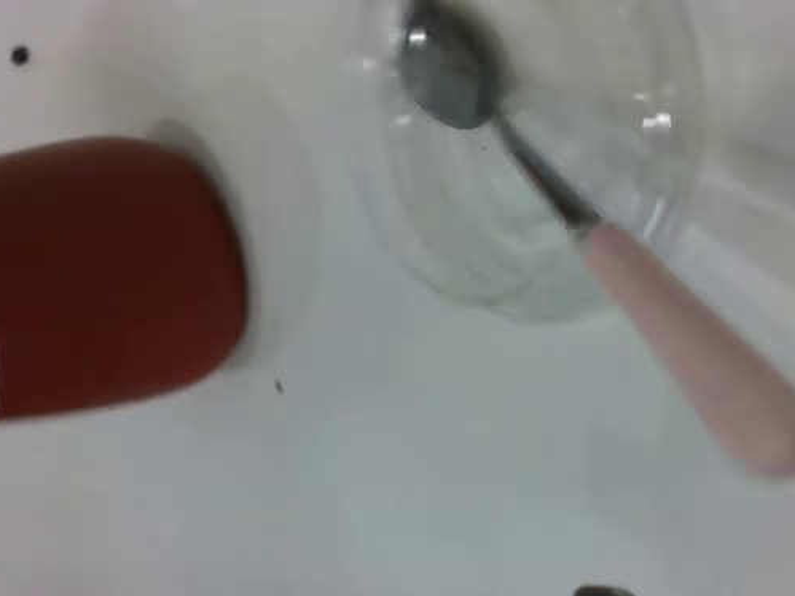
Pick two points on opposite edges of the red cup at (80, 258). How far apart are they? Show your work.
Real span: about 8.6 cm
Endpoints: (63, 143), (103, 406)
Span in the image = sqrt((103 - 63)^2 + (406 - 143)^2) = 266 px
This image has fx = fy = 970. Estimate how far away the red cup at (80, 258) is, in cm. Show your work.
Depth = focal length * real span / span in the image = 970 * 8.6 / 266 = 31.4 cm
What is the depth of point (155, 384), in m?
0.327
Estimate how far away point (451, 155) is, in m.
0.240
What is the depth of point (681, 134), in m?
0.189
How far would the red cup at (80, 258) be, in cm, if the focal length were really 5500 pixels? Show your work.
Depth = focal length * real span / span in the image = 5500 * 8.6 / 266 = 177.8 cm
